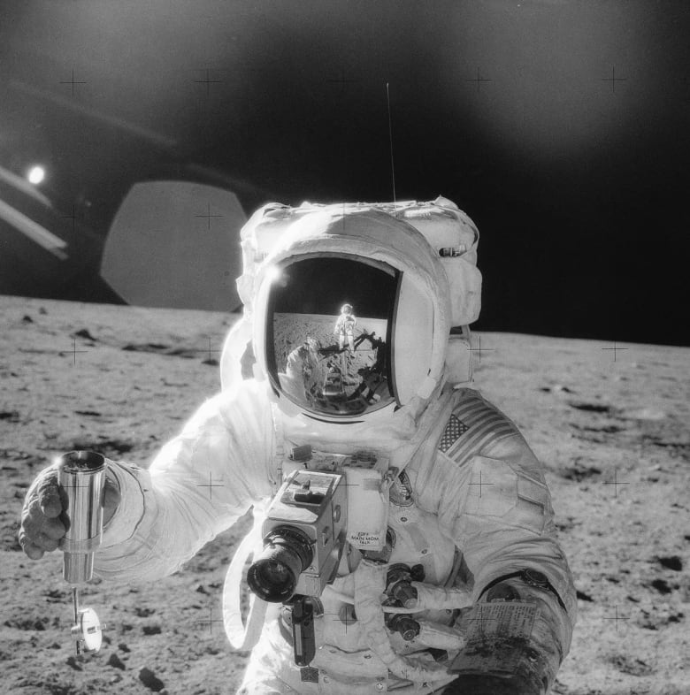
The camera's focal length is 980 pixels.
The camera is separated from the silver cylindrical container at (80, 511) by 5 feet.
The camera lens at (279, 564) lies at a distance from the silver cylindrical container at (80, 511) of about 1 foot.
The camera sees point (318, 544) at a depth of 5 feet.
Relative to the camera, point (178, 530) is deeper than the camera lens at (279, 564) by 1 foot.
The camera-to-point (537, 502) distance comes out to 5 feet.
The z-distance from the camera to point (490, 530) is 5 feet.
